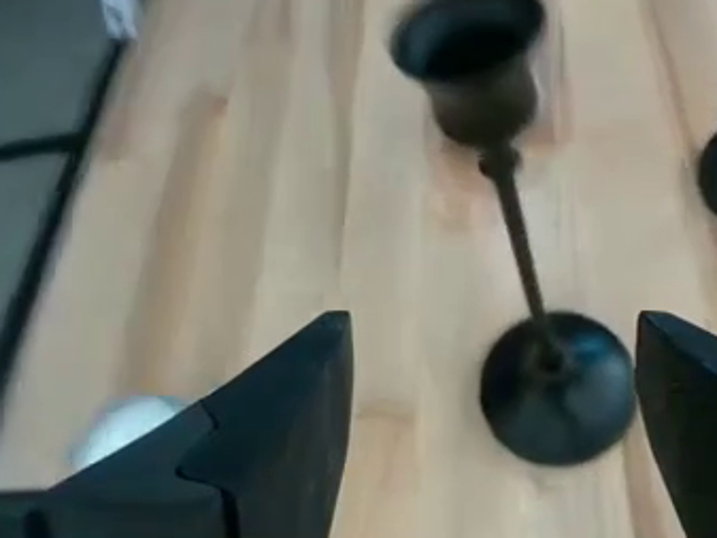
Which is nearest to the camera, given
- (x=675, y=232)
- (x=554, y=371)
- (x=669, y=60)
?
(x=554, y=371)

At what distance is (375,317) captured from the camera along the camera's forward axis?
1.146ft

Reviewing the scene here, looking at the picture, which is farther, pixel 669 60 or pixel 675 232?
pixel 669 60

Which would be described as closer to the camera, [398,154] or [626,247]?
[626,247]

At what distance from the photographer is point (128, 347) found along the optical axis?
39.2 centimetres

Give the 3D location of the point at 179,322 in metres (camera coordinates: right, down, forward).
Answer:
(-0.094, 0.028, 0.388)

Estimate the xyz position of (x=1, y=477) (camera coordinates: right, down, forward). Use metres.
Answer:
(-0.177, 0.104, 0.376)

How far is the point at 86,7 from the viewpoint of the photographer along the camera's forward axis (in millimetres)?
635

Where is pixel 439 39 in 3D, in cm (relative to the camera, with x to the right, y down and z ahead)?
(1.7, -4.7, 14.0)

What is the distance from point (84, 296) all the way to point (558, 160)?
28.0 centimetres

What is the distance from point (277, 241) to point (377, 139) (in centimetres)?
8.4

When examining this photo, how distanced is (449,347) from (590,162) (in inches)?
4.87

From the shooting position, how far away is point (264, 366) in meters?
0.088

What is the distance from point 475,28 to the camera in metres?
0.138

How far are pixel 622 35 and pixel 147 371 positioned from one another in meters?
0.325

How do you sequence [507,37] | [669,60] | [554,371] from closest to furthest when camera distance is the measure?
[507,37], [554,371], [669,60]

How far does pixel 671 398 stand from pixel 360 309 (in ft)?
0.882

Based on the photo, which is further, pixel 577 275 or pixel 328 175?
pixel 328 175

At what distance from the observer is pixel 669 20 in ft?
1.251

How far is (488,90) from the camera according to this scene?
0.134 metres

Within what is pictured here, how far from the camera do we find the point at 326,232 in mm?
386

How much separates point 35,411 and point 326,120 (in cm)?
22.7

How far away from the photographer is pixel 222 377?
0.363 metres
